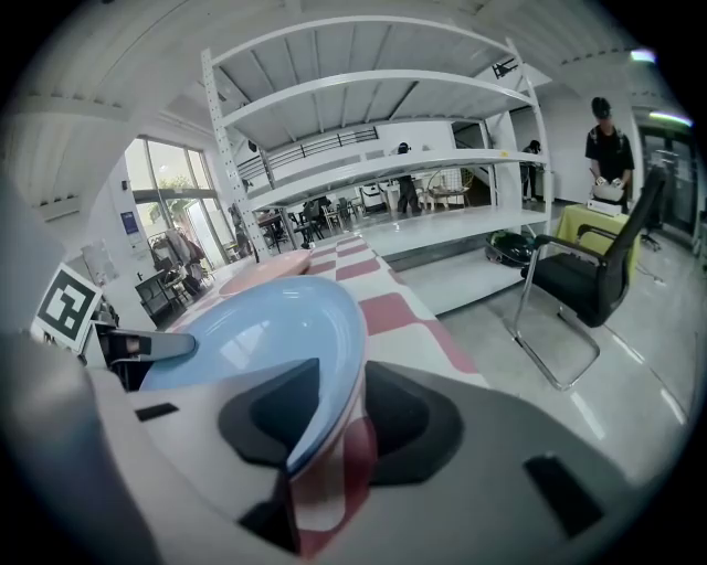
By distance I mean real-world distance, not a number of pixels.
Query: What's the spatial distance between the spot at 228,220 and the spot at 196,291?
Result: 3.32 meters.
Query: Is the spot at 196,291 nearer the camera than the spot at 228,220, or is it the reverse?
Result: The spot at 196,291.
Query: What is the depth value of the spot at 445,291?
Result: 1.07 meters.
Query: Let me check the distance from the spot at 296,259 to the spot at 357,142.
Result: 6.90 meters.
Query: quick q: the spot at 296,259 farther from cam than the spot at 214,219?
Result: Nope.
